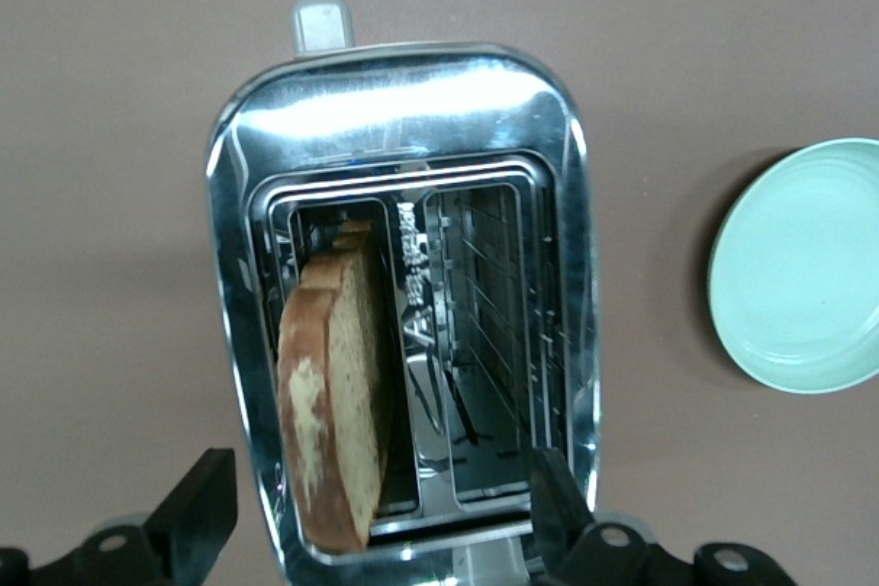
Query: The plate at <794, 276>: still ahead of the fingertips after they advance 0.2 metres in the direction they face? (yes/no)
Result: yes
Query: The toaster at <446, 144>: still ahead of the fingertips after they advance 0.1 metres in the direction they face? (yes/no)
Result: no
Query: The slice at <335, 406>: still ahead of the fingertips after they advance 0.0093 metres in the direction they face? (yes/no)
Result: yes
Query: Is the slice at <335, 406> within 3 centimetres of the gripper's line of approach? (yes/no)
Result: yes
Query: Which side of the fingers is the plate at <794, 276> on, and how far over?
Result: right by 30.5 centimetres
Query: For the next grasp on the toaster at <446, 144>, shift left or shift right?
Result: right
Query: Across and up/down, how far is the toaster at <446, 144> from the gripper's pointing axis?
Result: right by 2.0 centimetres and up by 9.8 centimetres
